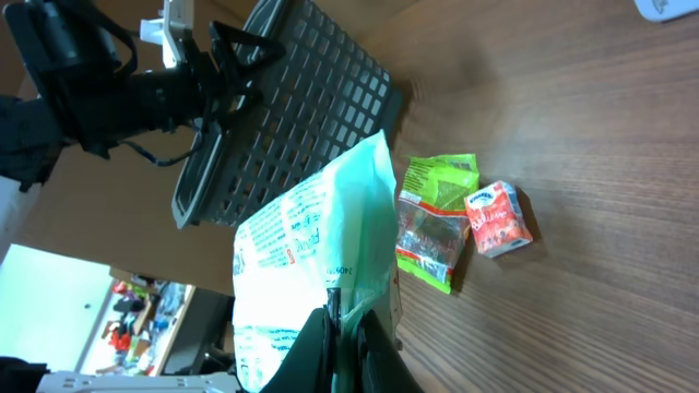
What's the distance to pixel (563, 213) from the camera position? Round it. Roughly 35 cm.
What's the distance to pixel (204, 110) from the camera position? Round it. Roughly 36 cm.
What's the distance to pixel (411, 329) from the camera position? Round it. Roughly 46 cm.
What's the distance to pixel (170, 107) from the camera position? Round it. Roughly 35 cm.
